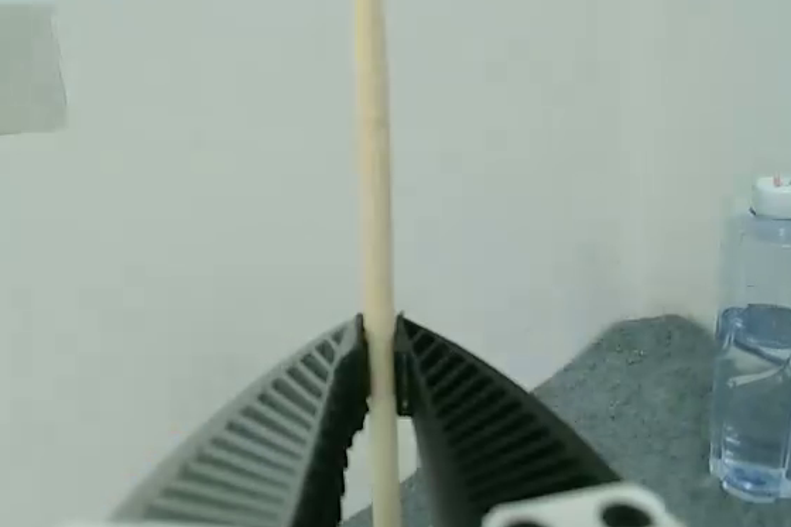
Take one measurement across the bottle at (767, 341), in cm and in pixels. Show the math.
True span ≈ 20.0 cm
Edges: (750, 500), (786, 179)
Span in the image = √((786 - 750)² + (500 - 179)²) = 323 px
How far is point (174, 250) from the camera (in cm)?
36.9
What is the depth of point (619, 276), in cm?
65.1
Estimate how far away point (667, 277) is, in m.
0.626
